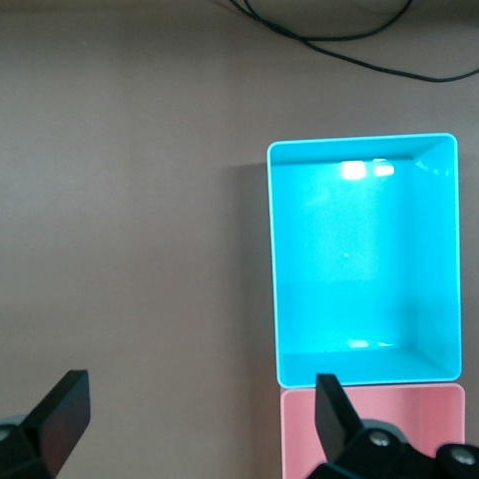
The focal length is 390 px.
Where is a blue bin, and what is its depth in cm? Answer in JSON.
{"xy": [362, 258], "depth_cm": 59.2}
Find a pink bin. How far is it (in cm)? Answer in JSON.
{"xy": [418, 412], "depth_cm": 59.9}
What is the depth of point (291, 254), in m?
0.59
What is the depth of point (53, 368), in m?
0.61
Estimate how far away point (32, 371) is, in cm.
60.8
